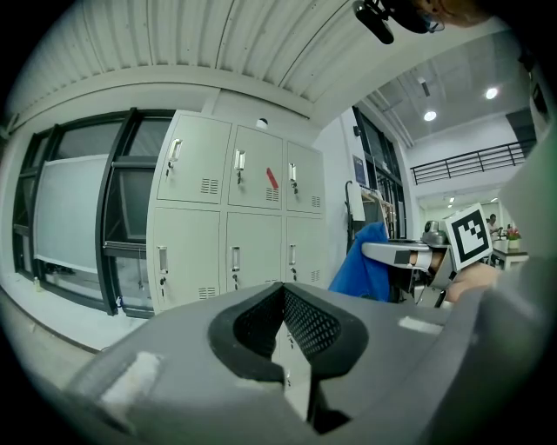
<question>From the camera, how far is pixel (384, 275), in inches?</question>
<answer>About 7 inches</answer>
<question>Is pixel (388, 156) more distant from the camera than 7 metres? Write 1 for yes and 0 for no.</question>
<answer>0</answer>
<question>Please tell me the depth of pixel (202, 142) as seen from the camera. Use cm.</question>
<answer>About 49 centimetres</answer>
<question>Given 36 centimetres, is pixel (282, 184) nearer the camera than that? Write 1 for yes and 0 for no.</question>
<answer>0</answer>
